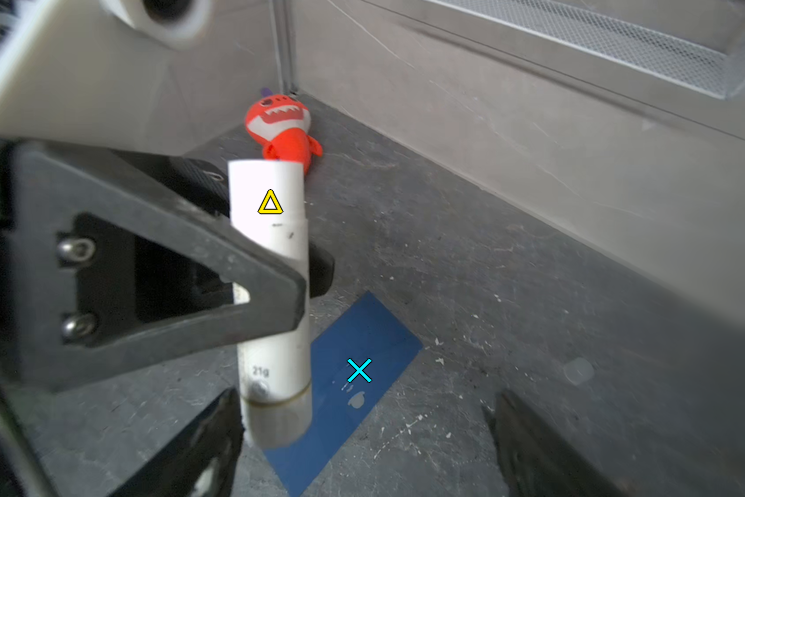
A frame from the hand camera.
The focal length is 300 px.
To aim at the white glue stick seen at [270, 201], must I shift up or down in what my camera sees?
up
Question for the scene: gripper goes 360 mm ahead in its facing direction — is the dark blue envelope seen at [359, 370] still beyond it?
No
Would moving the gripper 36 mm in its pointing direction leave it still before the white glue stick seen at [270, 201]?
No
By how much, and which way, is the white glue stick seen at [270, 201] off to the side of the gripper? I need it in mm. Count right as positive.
-29
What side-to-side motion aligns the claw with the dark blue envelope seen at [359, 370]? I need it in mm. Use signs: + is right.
-11
